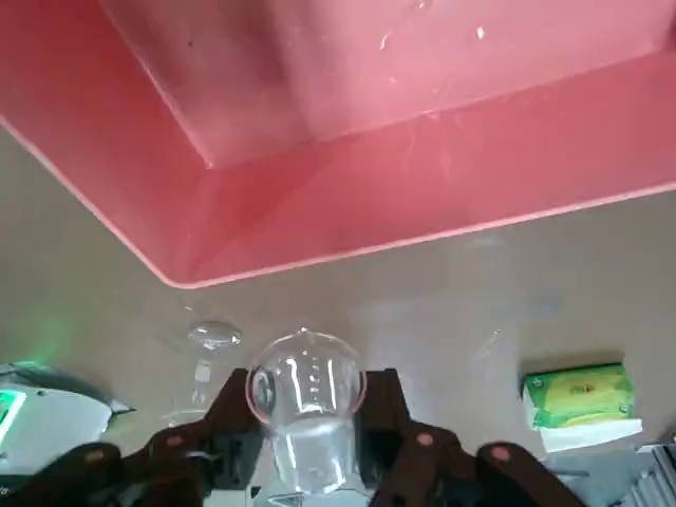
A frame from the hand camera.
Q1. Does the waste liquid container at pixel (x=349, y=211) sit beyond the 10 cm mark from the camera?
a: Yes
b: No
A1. a

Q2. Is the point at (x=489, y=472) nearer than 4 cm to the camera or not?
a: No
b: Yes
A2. a

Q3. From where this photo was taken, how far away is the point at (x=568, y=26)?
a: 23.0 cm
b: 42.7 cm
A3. a

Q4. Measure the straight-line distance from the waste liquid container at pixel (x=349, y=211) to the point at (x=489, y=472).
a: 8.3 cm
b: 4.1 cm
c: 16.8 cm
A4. c

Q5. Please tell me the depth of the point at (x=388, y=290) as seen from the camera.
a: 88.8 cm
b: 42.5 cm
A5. b

